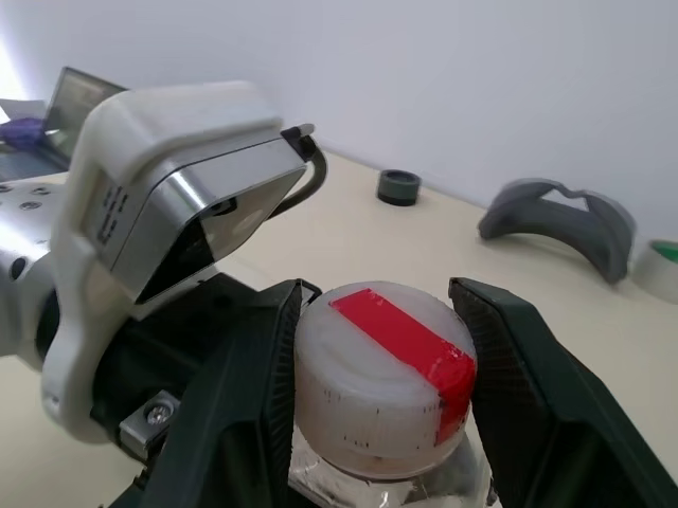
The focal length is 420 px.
Q1. What's the depth of the spot at pixel (x=134, y=382) in this frame? Use a full sentence.
A1. Measured from the camera, the spot at pixel (x=134, y=382) is 12.2 centimetres away.

Q2. Check whether the distance from the camera to the spot at pixel (x=464, y=363) is below 5 centimetres. (yes/no)
A2. No

Q3. How far off is the spot at pixel (x=90, y=130) from whoever took this picture? Tell me briefly.
A3. The spot at pixel (x=90, y=130) sits 8.3 centimetres from the camera.

Q4. Estimate the distance that separates the spot at pixel (x=134, y=382) and the spot at pixel (x=131, y=422). Use a full sentence.
A4. A string stretched from the spot at pixel (x=134, y=382) to the spot at pixel (x=131, y=422) would measure 1.3 centimetres.

Q5. What's the range from the camera to the spot at pixel (x=160, y=163)? Use a full sentence.
A5. Measured from the camera, the spot at pixel (x=160, y=163) is 8.1 centimetres away.

Q6. Are the camera and the spot at pixel (x=335, y=441) more than 4.5 centimetres apart? (yes/no)
A6. Yes

Q7. I'm wondering how far the spot at pixel (x=464, y=363) is from the spot at pixel (x=90, y=130). Use a full sentence.
A7. As the crow flies, the spot at pixel (x=90, y=130) to the spot at pixel (x=464, y=363) is 8.6 centimetres.

